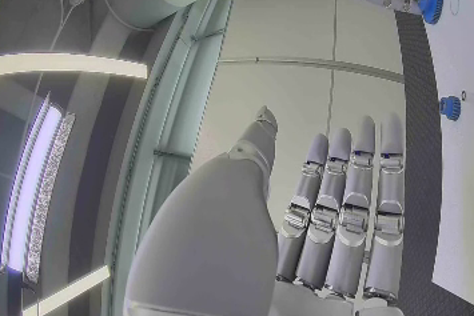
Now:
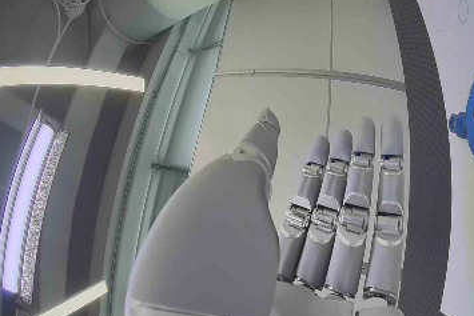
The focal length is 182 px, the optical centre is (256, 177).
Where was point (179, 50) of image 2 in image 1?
[182, 37]
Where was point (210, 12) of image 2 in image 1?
[213, 0]
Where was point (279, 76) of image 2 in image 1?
[282, 65]
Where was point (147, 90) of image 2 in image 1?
[150, 76]
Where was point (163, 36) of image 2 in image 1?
[166, 23]
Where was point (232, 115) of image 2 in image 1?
[235, 102]
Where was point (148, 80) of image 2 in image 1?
[151, 67]
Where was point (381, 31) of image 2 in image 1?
[383, 24]
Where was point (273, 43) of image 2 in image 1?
[276, 32]
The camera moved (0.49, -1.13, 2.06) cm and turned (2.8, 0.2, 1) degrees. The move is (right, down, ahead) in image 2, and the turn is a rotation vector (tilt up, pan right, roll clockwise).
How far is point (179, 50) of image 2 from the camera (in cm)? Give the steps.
Match in image 1: (182, 37)
Lens distortion: too large to triangulate
Depth by eye ≈ 155.2 cm
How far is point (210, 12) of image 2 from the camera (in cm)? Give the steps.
Match in image 1: (213, 0)
Lens distortion: too large to triangulate
Depth by eye ≈ 168.6 cm
